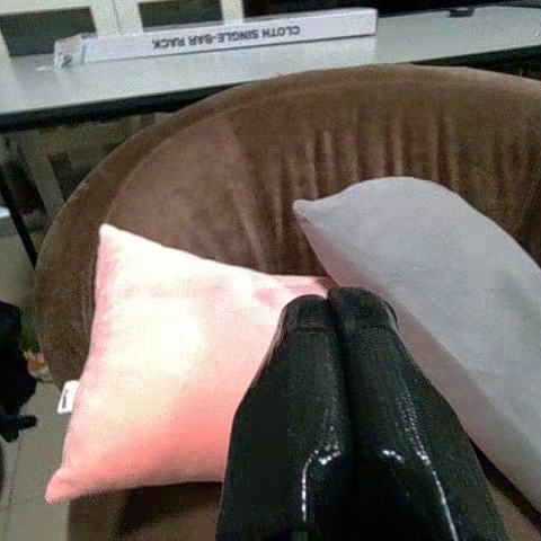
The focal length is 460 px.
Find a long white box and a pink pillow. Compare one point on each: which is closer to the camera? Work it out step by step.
Long white box: at (220, 34), depth: about 102.7 cm
Pink pillow: at (175, 383), depth: about 43.6 cm
Comparison: 43.6 < 102.7
Closer to the camera: pink pillow
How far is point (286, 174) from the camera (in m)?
0.662
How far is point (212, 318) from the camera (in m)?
0.451
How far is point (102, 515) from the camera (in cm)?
49.3
